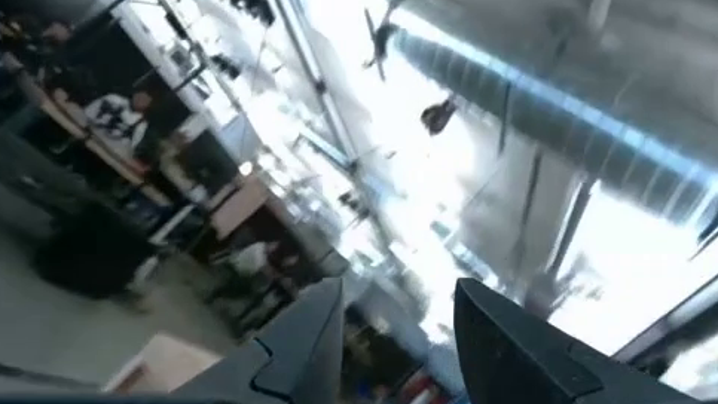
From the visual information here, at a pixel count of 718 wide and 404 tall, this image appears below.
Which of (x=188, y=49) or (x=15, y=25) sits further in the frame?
(x=188, y=49)

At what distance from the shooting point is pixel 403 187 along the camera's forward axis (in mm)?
4567

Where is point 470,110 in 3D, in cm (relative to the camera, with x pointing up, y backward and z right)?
(58.4, -309.5, 71.2)

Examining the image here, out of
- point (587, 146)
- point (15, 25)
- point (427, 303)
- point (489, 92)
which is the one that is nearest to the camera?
point (587, 146)

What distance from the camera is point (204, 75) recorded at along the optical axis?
473.8 cm

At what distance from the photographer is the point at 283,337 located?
0.240ft

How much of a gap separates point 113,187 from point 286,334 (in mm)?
3972

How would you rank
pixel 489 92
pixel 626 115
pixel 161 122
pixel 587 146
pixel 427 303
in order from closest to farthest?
pixel 626 115
pixel 587 146
pixel 489 92
pixel 161 122
pixel 427 303

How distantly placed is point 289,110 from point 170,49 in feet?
3.987

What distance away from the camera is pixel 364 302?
5225 mm

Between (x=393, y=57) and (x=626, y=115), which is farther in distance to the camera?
(x=393, y=57)

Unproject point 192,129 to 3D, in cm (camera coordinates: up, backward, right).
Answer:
(67.1, -450.9, -155.4)

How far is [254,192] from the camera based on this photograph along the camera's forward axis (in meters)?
5.180

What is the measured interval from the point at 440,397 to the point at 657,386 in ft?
11.581

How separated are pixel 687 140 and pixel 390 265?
3569 mm

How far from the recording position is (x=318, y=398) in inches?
2.90

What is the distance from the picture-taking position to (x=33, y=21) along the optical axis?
377.8 cm

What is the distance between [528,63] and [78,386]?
283.2 centimetres

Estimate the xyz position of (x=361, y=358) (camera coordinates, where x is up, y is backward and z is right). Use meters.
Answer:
(-1.621, -4.928, 0.029)

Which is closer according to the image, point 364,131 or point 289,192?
point 364,131

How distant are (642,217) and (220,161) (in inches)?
129.76

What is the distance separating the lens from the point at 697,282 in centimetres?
239.1

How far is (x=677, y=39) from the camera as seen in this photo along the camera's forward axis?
194.6 cm
